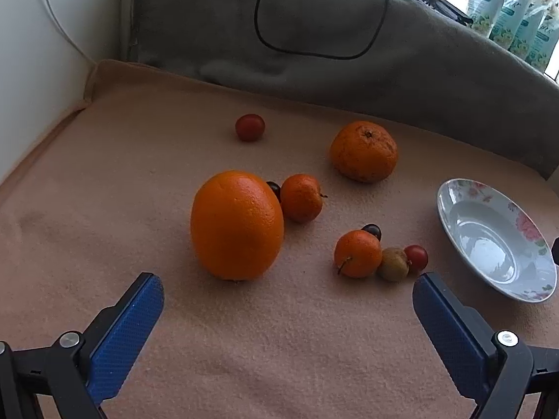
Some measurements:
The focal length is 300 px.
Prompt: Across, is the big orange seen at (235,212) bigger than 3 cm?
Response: Yes

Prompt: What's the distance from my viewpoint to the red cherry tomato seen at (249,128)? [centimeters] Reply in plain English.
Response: 32.6 cm from the camera.

